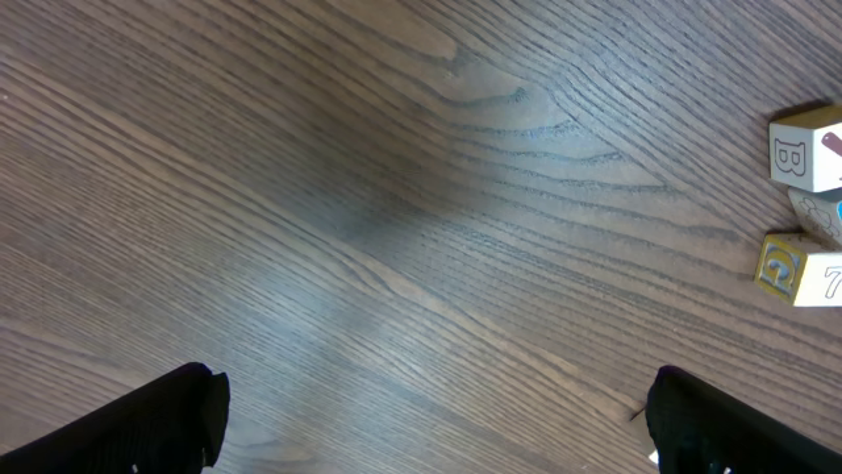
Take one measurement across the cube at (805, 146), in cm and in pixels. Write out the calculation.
Actual size ≈ 3.7 cm
Endpoints: (805, 112), (805, 188)
Size in the image = 188 - 112 = 76 px
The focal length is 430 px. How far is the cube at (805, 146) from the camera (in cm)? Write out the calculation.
Distance from the camera = focal length * actual size / size in the image = 430 * 3.7 / 76 = 20.9 cm
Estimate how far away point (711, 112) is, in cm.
21.5
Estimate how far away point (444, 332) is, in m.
0.267
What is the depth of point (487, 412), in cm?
28.9
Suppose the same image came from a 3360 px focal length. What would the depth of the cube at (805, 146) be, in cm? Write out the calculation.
Distance from the camera = focal length * actual size / size in the image = 3360 * 3.7 / 76 = 163.6 cm
